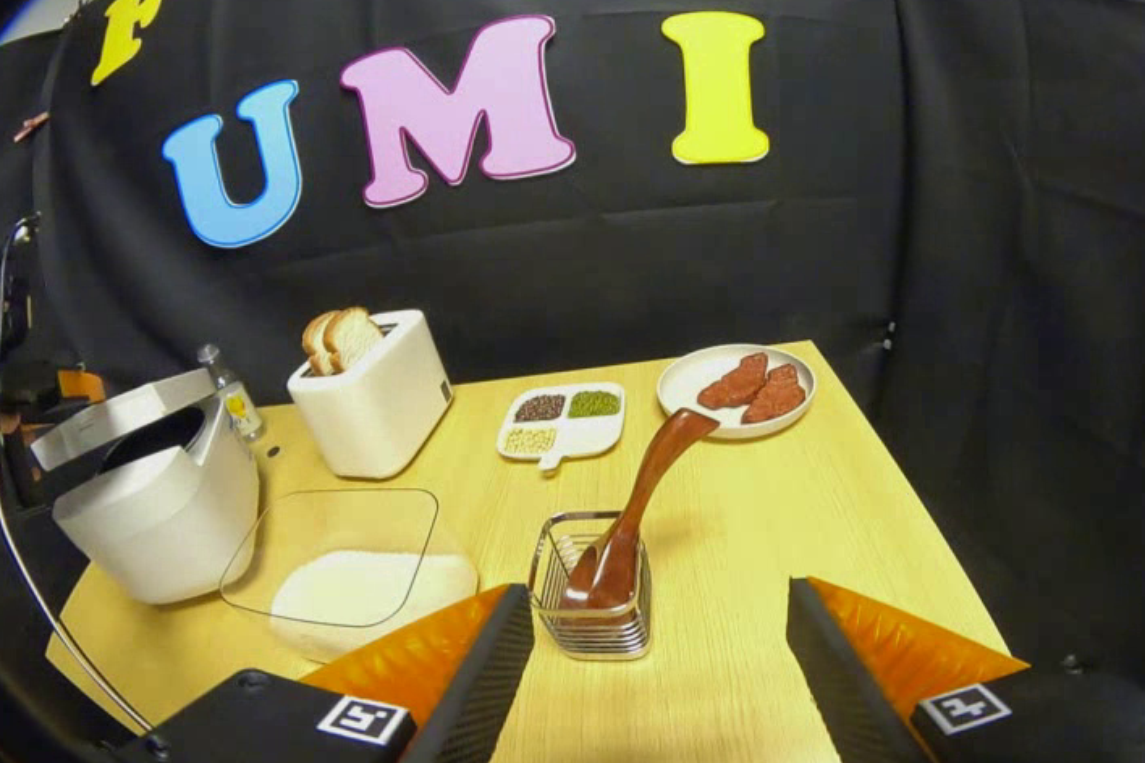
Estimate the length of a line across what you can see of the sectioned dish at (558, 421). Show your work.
True size: about 16.1 cm
Edges: (498, 435), (624, 420)
Size in pixels = sqrt((624 - 498)^2 + (435 - 420)^2) = 127 px
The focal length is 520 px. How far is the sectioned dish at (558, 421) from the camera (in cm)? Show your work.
Depth = focal length * true size / size in pixels = 520 * 16.1 / 127 = 65.9 cm
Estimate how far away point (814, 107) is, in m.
0.718
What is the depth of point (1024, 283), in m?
0.616
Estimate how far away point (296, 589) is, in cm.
39.3
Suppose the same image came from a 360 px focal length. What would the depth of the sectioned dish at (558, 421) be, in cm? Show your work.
Depth = focal length * true size / size in pixels = 360 * 16.1 / 127 = 45.6 cm
